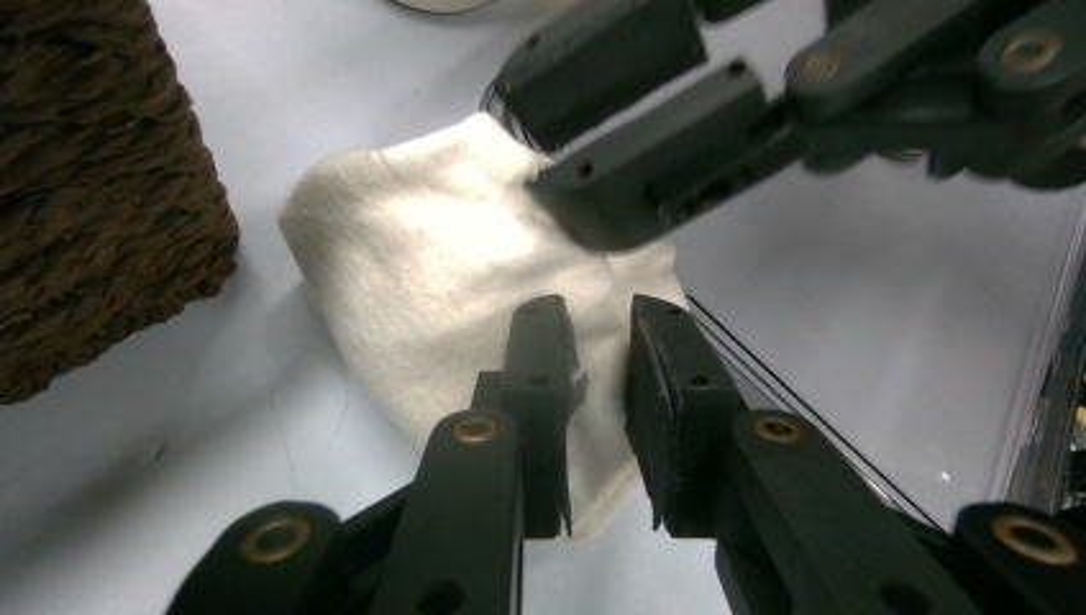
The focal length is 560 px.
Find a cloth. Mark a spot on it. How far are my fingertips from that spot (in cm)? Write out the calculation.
Where the fingertips would meet: at (591, 344), depth ≈ 11.4 cm
Cloth: at (429, 244), depth ≈ 8.6 cm
Forward = object depth - fingertip depth = 8.6 - 11.4 = -2.8 cm
Right of the fingertips ≈ -2.7 cm
Down from the fingertips ≈ -1.7 cm
Total distance = √(forward² + right² + down²) = √((-2.8)² + (-2.7)² + (-1.7)²) = 4.2 cm
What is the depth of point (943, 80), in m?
0.073
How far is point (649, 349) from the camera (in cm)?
8.0
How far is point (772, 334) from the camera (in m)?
0.159
